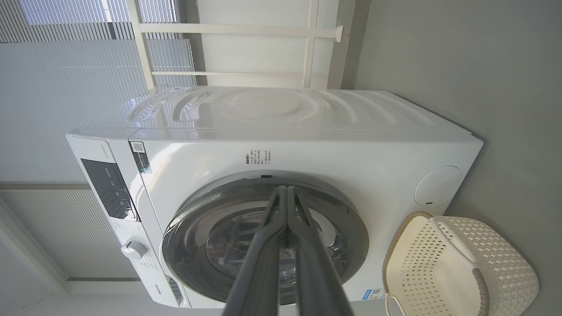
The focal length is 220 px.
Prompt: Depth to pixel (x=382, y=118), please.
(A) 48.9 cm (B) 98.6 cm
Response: (A)

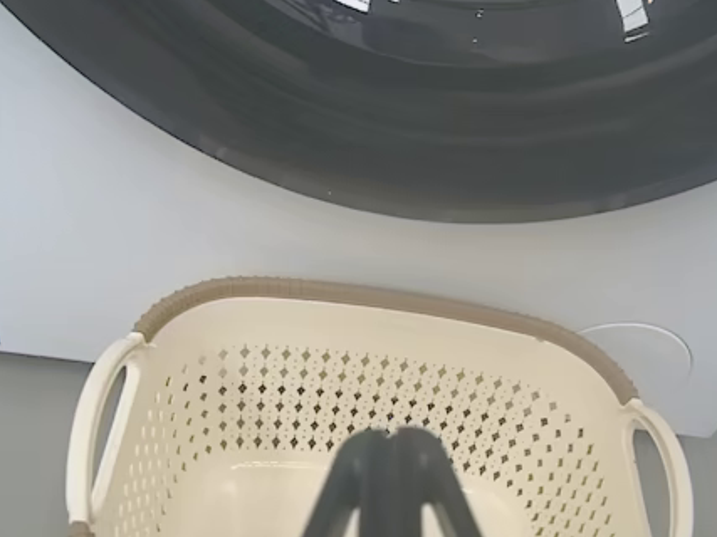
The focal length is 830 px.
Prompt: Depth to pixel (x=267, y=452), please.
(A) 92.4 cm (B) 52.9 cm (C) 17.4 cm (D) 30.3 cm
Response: (B)

